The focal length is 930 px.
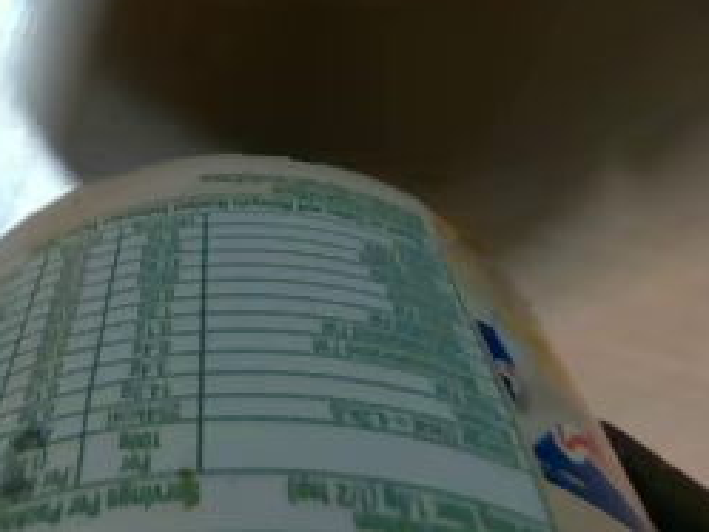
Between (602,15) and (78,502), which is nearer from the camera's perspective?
(78,502)

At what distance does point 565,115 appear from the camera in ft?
0.35

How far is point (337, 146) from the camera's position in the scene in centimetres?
10.9

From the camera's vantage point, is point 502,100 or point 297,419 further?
point 502,100

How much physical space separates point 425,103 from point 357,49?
11 millimetres

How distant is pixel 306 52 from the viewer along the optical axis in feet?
0.33

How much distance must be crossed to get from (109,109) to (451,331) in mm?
52

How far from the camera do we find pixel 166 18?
9.6cm

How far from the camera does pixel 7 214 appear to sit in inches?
4.56

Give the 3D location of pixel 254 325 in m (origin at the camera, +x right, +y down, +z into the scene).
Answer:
(-0.007, 0.004, 0.068)

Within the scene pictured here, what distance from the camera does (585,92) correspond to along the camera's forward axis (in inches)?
4.10

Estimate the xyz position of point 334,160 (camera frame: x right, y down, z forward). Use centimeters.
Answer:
(-0.3, -1.3, 11.0)

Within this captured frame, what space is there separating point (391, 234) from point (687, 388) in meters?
0.07

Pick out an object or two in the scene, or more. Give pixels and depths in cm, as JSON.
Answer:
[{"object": "small cream bottle", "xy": [220, 396], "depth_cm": 6.2}]

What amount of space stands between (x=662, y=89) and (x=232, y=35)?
0.154 feet

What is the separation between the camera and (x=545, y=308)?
12.9 cm

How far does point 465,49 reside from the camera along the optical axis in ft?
0.33
